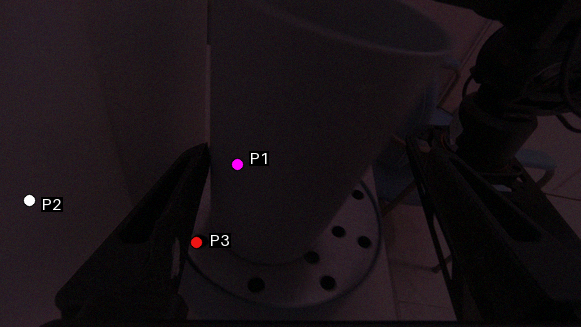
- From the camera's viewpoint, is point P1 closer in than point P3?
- yes
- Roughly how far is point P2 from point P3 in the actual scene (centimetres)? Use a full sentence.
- Going straight from point P2 to point P3 covers 7.6 cm.
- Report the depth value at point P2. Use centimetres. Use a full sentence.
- The range from the camera to point P2 is 8.8 cm.
